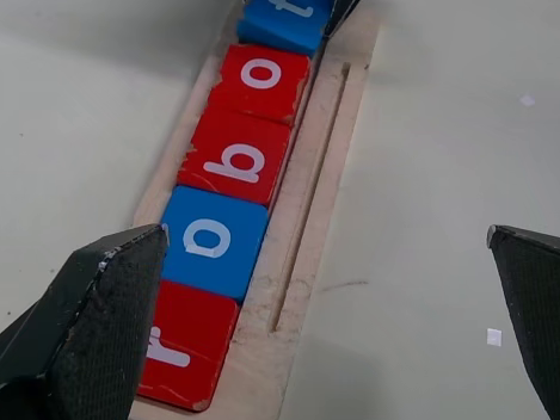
What is the distance between the camera and the surface at (176, 116)?
1) 6 cm
2) 17 cm
3) 10 cm
4) 3 cm
Answer:
2
what is distance of the surface at (93, 142) to the camera
1) 26 cm
2) 6 cm
3) 10 cm
4) 16 cm
Answer:
4
Could you estimate how far the surface at (222, 350) is from the camera?
1) 57 cm
2) 27 cm
3) 13 cm
4) 119 cm
Answer:
3
What depth does the camera see the surface at (168, 60) at?
1) 10 cm
2) 18 cm
Answer:
2
How far away from the viewer does the surface at (41, 146) sit?
1) 31 cm
2) 4 cm
3) 8 cm
4) 16 cm
Answer:
4
